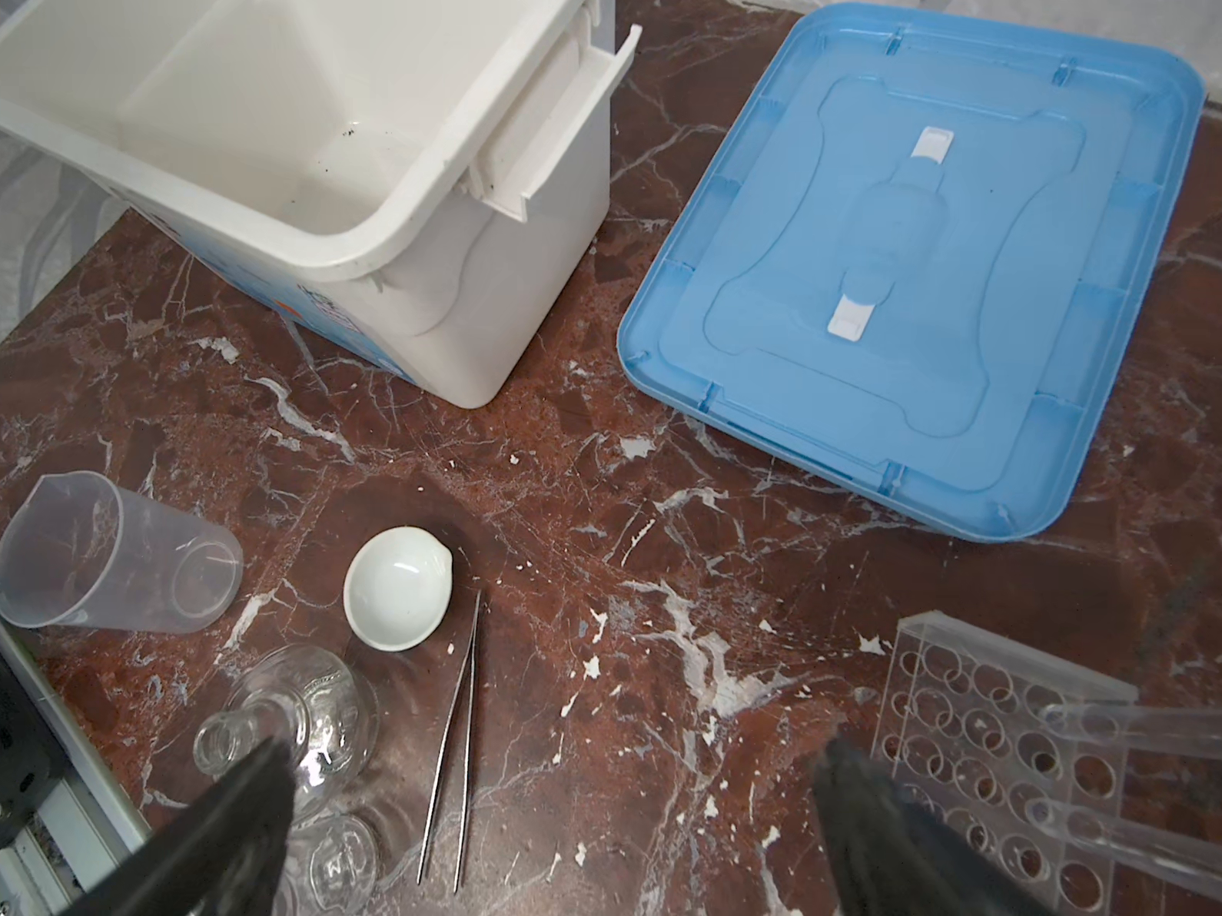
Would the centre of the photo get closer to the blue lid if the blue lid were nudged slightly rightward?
No
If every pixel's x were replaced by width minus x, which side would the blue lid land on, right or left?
Left
